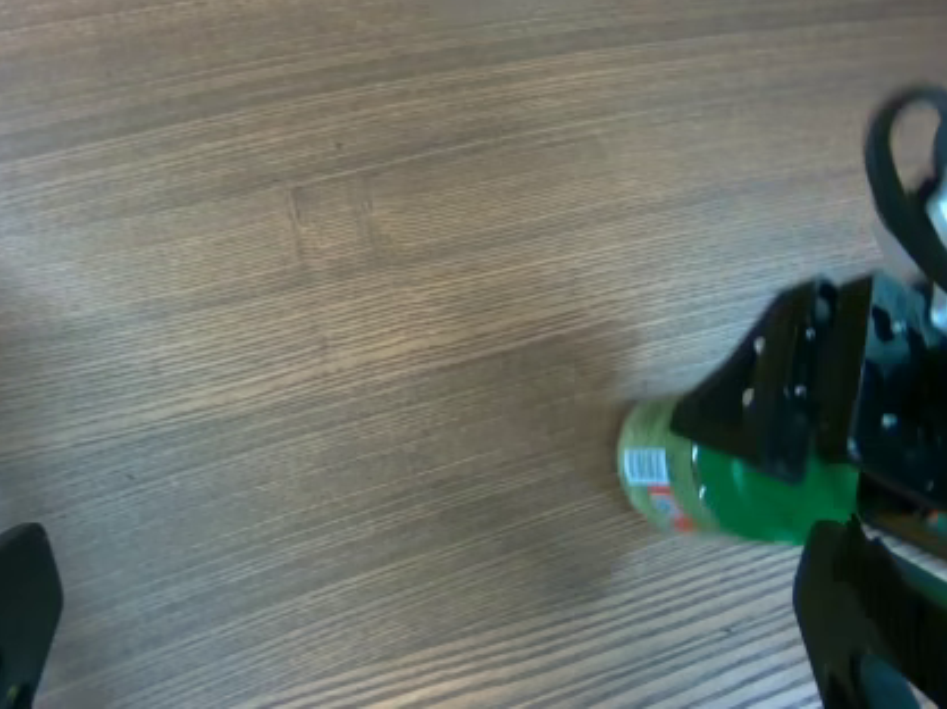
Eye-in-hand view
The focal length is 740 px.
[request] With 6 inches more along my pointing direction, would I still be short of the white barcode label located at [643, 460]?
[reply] Yes
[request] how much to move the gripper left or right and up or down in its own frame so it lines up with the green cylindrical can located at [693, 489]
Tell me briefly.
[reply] Move the gripper 4 inches right and 5 inches down.
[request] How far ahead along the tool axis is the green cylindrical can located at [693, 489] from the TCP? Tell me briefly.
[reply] Still 6 inches.
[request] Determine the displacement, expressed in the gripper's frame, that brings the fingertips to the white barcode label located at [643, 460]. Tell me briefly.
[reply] Move 4 inches right, 5 inches down and 8 inches forward.
